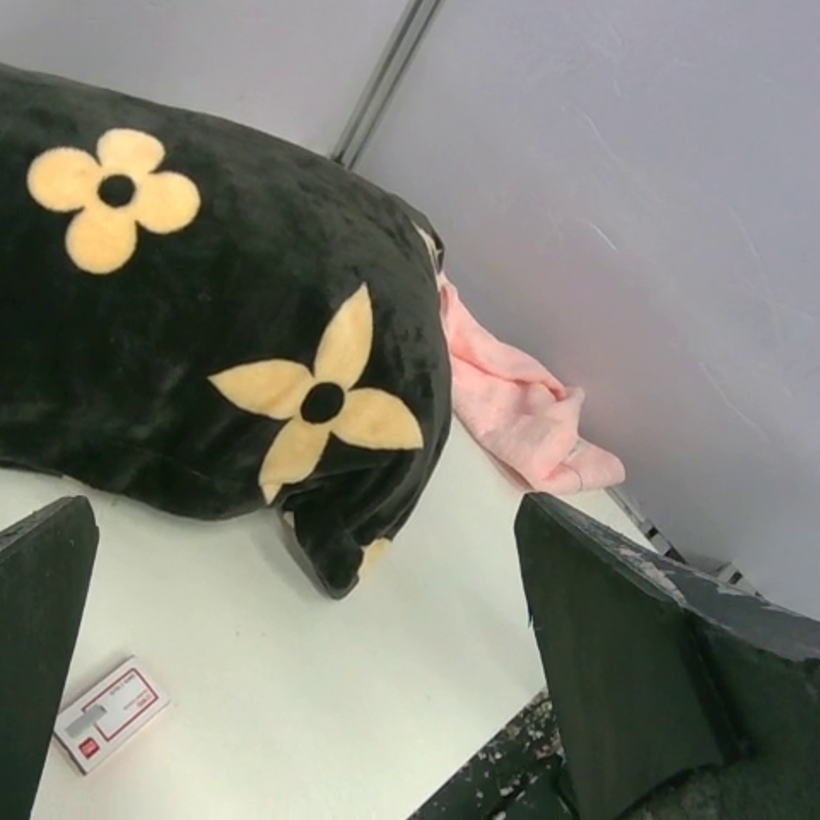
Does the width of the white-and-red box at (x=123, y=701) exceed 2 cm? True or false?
true
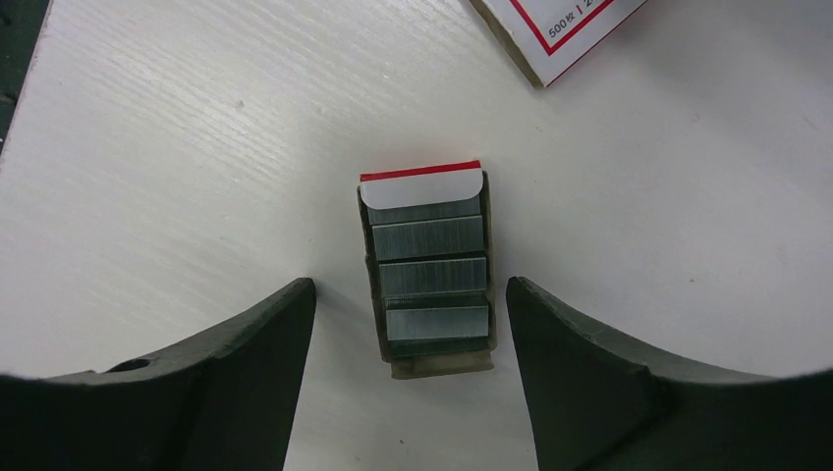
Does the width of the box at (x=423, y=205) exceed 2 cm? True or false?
true
